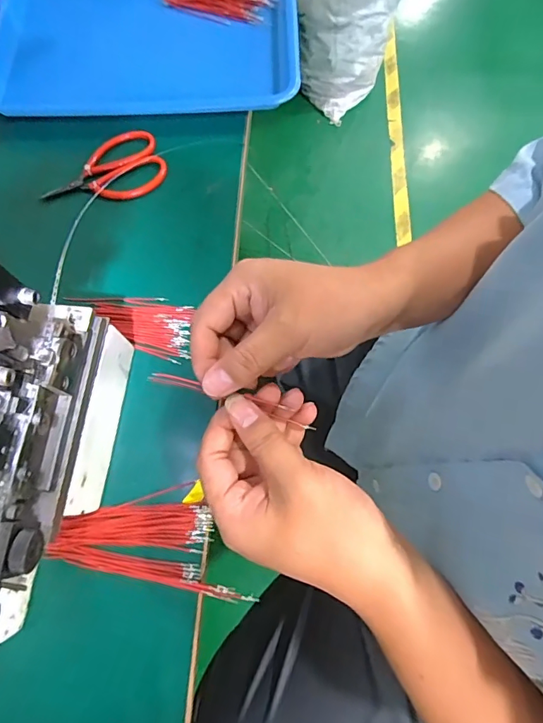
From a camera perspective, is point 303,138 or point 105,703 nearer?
point 105,703

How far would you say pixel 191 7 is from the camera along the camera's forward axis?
0.47 m

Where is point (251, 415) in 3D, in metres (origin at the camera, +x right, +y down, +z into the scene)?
(-0.012, 0.031, 0.272)

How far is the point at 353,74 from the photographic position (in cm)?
123.9

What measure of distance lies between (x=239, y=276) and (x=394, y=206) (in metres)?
1.10

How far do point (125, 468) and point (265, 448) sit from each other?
142mm

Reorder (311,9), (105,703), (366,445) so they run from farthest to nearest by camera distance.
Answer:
(311,9)
(366,445)
(105,703)

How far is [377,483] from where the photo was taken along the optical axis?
0.41m

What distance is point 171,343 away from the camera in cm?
36.6

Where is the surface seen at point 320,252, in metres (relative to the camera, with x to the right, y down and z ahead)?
(0.138, -0.312, 1.240)

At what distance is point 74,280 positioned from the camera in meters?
0.38

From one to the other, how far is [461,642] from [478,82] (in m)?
1.56

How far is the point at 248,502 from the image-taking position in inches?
10.13

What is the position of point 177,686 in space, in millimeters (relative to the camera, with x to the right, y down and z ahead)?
(-61, 210, 320)

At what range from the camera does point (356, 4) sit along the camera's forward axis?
3.423 feet

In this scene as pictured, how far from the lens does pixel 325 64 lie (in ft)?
3.96

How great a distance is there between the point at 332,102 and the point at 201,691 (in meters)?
1.42

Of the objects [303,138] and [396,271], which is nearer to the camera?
[396,271]

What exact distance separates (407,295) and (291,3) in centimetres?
39.1

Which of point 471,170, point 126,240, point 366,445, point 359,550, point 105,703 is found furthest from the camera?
point 471,170

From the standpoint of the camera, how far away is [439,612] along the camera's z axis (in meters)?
0.25

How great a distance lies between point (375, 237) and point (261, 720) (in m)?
1.08

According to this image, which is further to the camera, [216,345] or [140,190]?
[140,190]
